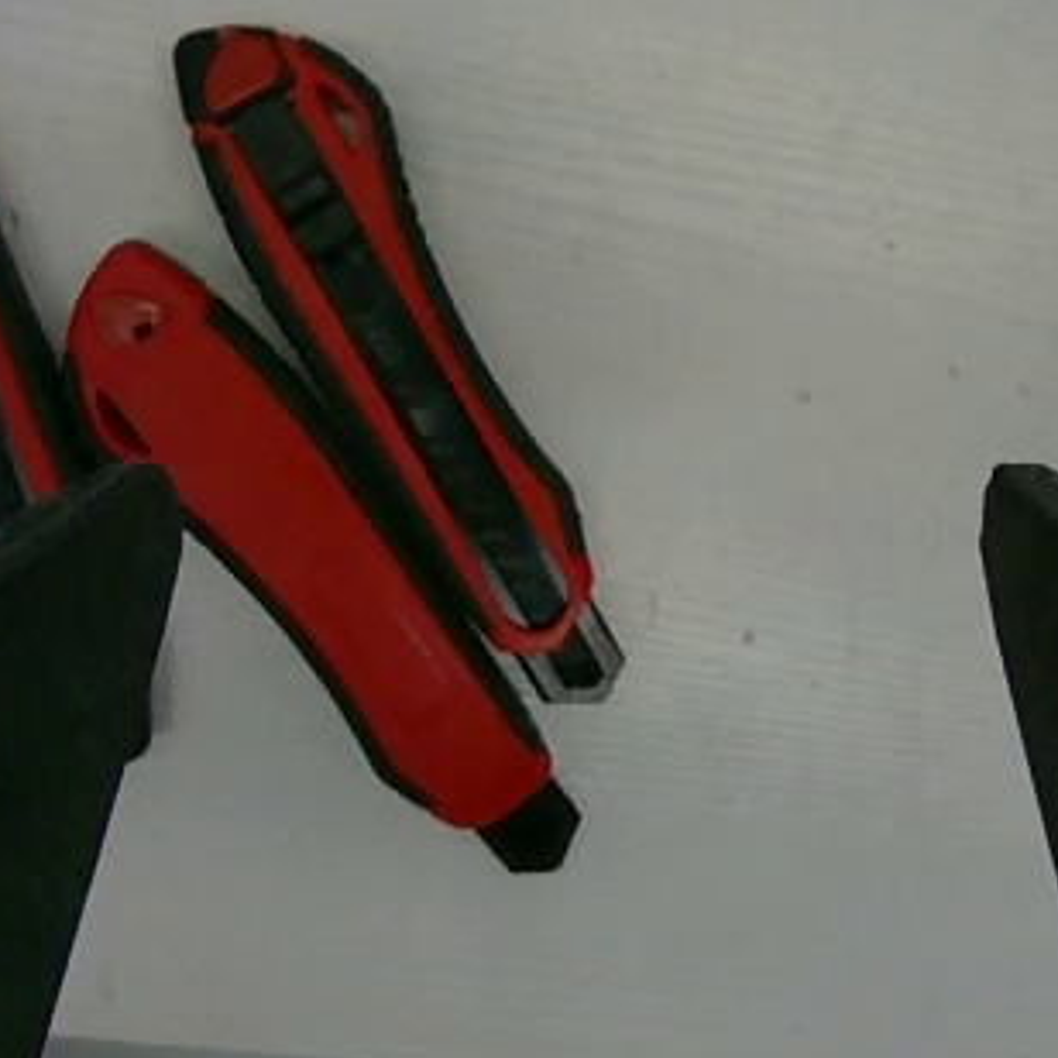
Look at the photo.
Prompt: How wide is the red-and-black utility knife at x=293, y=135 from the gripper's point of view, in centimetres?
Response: approximately 3.1cm

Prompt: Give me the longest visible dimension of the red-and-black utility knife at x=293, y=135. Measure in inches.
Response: approximately 6.0in

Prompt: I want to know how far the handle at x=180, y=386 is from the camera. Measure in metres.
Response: approximately 0.260m

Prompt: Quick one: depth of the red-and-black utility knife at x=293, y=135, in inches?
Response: approximately 10.4in

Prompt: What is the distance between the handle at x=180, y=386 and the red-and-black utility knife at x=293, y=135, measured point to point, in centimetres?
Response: approximately 5.4cm

